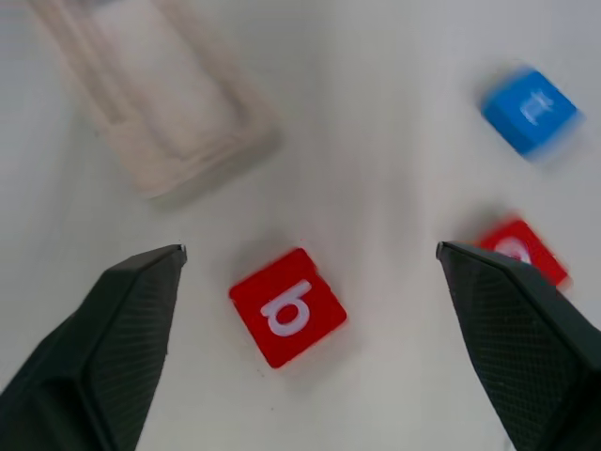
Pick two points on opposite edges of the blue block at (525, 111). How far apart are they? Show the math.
Actual size: about 3.4 cm
Edge pixels: (501, 135), (553, 86)
Size in pixels = sqrt((553 - 501)^2 + (135 - 86)^2) = 71 px
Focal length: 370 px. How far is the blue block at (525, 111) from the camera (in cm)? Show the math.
Depth = focal length * actual size / size in pixels = 370 * 3.4 / 71 = 17.7 cm
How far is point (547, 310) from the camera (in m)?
0.06
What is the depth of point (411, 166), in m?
0.18
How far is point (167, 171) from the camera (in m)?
0.17
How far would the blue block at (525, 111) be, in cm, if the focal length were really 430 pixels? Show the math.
Depth = focal length * actual size / size in pixels = 430 * 3.4 / 71 = 20.6 cm
